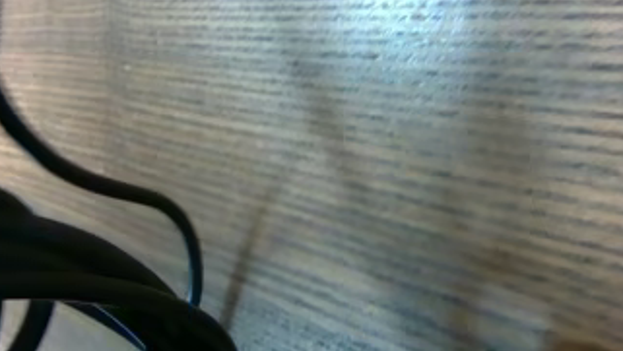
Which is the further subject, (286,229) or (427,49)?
(286,229)

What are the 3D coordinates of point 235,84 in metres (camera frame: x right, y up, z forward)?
(-0.017, 0.021, 0.147)

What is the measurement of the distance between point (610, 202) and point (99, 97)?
14.6 centimetres

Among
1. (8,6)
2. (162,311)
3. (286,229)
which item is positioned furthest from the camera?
(8,6)

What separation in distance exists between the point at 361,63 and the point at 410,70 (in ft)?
0.04

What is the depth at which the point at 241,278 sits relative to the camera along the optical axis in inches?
5.89

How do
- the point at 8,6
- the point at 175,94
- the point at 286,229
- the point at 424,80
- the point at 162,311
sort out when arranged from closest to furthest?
the point at 162,311
the point at 424,80
the point at 286,229
the point at 175,94
the point at 8,6

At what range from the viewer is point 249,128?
0.14 m

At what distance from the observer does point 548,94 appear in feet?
0.32

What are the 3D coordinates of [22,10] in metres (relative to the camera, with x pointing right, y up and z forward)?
(-0.100, 0.057, 0.220)

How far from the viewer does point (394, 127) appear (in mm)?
118

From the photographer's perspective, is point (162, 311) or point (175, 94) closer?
point (162, 311)

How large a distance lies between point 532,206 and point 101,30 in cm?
13.7

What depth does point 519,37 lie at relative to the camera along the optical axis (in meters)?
0.10

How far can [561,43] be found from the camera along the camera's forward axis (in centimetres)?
9.6

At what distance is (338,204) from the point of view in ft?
0.42

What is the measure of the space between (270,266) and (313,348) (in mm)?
20

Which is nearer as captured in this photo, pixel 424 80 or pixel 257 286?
pixel 424 80

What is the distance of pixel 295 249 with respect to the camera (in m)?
0.14

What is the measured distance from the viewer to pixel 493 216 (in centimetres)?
10.5

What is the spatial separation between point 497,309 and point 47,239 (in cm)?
7.1

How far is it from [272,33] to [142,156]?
0.06 m

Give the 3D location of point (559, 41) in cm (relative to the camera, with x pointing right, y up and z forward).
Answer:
(3.9, 2.1, 9.5)
